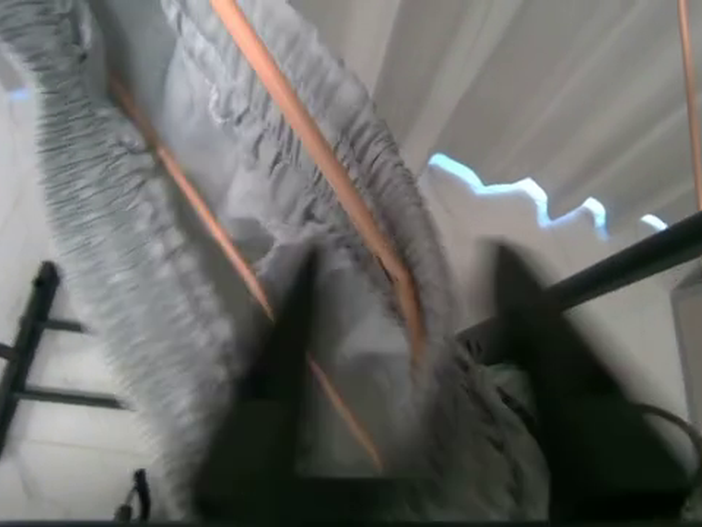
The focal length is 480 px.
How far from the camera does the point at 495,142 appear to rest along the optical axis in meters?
1.140

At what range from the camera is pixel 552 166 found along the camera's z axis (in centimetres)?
118.9

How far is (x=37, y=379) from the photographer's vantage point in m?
0.980

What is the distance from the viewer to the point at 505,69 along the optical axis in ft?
2.985

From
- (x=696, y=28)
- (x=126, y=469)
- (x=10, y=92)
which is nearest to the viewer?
(x=696, y=28)

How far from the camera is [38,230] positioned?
1.082 m

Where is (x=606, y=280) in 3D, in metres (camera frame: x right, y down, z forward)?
(0.160, 0.011, 0.289)

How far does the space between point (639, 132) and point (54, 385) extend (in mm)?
1325

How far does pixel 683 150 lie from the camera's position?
983mm

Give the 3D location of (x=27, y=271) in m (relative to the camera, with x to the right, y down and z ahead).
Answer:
(-0.706, 0.017, 1.046)

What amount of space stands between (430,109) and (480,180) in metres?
0.341

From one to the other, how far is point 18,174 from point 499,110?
1.112 meters

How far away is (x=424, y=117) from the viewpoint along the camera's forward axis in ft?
3.509

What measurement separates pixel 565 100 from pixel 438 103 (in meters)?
0.262

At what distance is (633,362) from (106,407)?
1303 mm

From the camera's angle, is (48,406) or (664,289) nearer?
(48,406)

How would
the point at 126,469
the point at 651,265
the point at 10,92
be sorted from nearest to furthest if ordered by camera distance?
the point at 651,265, the point at 126,469, the point at 10,92

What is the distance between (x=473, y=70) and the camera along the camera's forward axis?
2.976 feet

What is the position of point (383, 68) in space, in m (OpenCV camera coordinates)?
(0.067, -0.397, 0.954)

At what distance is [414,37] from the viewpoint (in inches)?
34.30

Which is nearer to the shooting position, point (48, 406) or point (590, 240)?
point (48, 406)

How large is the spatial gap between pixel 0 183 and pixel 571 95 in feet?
4.175

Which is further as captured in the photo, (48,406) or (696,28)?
(48,406)
